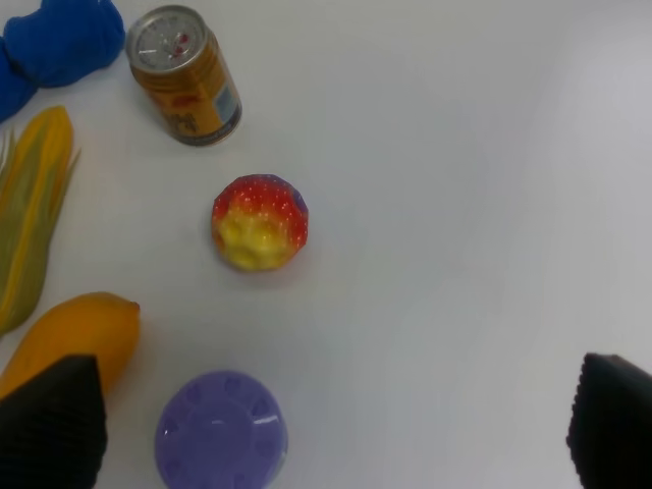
Input: Need the farther of the mango at (70, 331) and the counter at (457, 204) from the camera.
Output: the counter
Input: closest to cam between the purple jar at (221, 432) and the spot at (107, 271)?
Output: the purple jar at (221, 432)
Input: How far does the camera sit from the corn cob at (31, 214)?
Output: 43.1 centimetres
Input: Determine the distance from the spot at (107, 271) to the corn cob at (31, 214).
Output: 6.6 centimetres
Input: Estimate the depth separation of the spot at (322, 311) relative to the spot at (606, 387).
Output: 31.7 centimetres
Input: the depth at the spot at (597, 268)?
Output: 41.3 centimetres
Input: Can you see whether the spot at (89, 347) or the spot at (478, 132) is farther from the camera?
Output: the spot at (478, 132)
Input: Please tell me the depth of the can at (184, 90) as seen from the camera.
Output: 41.7 centimetres
